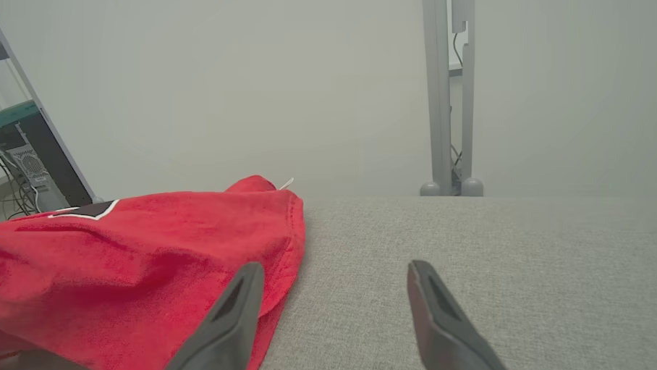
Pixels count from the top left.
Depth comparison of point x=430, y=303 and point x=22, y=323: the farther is point x=22, y=323.
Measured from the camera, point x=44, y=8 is 809 millimetres away.
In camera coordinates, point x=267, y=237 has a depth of 280 millimetres.
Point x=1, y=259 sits 189 millimetres from the camera.
